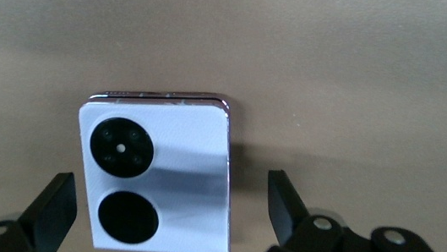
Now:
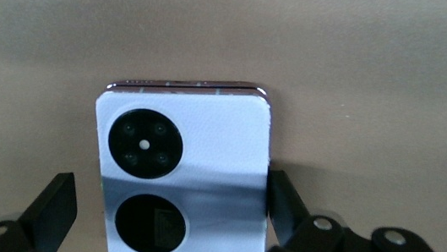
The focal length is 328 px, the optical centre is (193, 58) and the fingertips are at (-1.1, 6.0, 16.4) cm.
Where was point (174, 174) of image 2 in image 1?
[147, 174]
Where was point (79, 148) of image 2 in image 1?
[72, 143]
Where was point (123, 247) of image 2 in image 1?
[106, 237]
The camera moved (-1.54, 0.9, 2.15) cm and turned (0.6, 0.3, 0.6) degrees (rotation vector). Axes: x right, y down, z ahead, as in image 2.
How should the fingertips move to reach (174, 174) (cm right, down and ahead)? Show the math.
In image 1: (147, 174)
Lens distortion: small
Corrected for the turn = (147, 174) rotated by (-0.6, -0.3, -0.6) degrees = (146, 178)
Shift in x = 146 - 174 = -28 px
Pixels from centre = 146 - 193 = -47 px
Depth = (focal length * move right - pixels from centre * move ahead) / shift = (328 * (-1.54) - (-47) * 2.15) / (-28) = (-505.12 - (-101.05)) / (-28) = -404.07 / (-28) = 14.4 cm
Right of the camera = (x - centre x) * depth / focal length = (174 - 193) * 14.4 / 328 = -0.8 cm
Down from the camera = (y - centre y) * depth / focal length = (174 - 58) * 14.4 / 328 = 5.1 cm
Offset = (right, down, depth) - fingertips = (-0.8, 5.1, 14.4) - (-1.1, 6.0, 16.4) = (0.3, -0.9, -2.0) cm
Between the fingers? maybe
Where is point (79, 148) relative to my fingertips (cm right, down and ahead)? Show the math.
In image 1: (72, 143)
Lens distortion: small
Corrected for the turn = (72, 143) rotated by (-0.6, -0.3, -0.6) degrees = (71, 148)
Shift in x = 71 - 79 = -8 px, too small to triangulate
Depth ~ 15.8 cm
Right of the camera = (x - centre x) * depth / focal length = (79 - 193) * 15.8 / 328 = -5.5 cm
Down from the camera = (y - centre y) * depth / focal length = (148 - 58) * 15.8 / 328 = 4.3 cm
Offset = (right, down, depth) - fingertips = (-5.5, 4.3, 15.8) - (-1.1, 6.0, 16.4) = (-4.4, -1.7, -0.6) cm
Between the fingers? maybe
